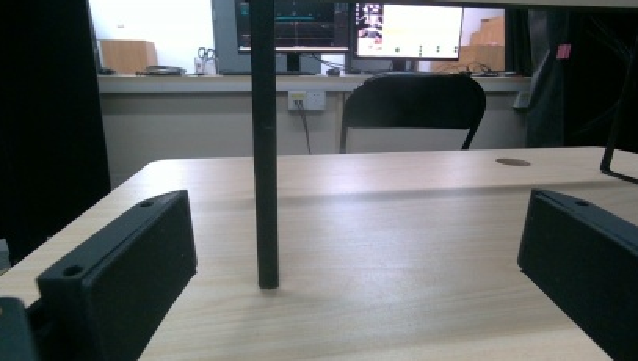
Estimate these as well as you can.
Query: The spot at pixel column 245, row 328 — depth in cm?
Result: about 13.8 centimeters
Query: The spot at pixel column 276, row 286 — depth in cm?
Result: about 16.4 centimeters
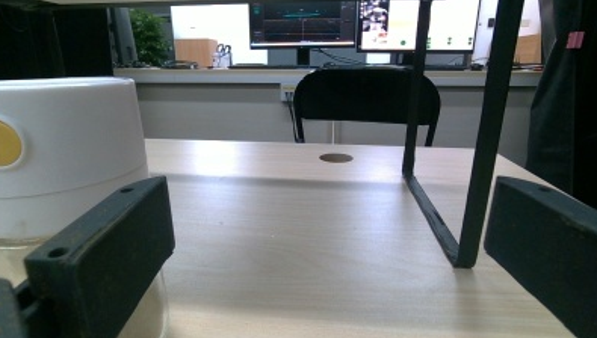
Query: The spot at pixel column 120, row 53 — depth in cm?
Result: about 198.9 centimeters
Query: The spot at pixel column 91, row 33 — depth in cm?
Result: about 131.3 centimeters
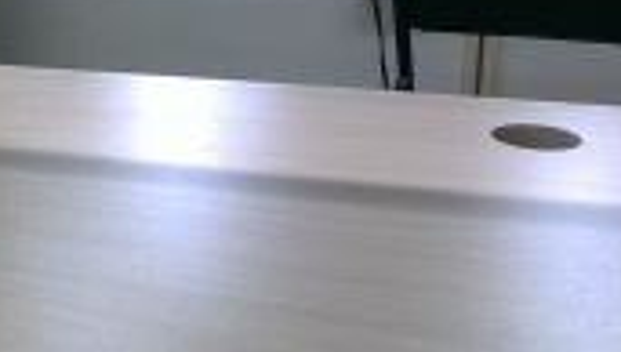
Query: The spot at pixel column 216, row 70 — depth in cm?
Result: about 169.1 centimeters
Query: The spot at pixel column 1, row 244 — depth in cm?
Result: about 31.3 centimeters
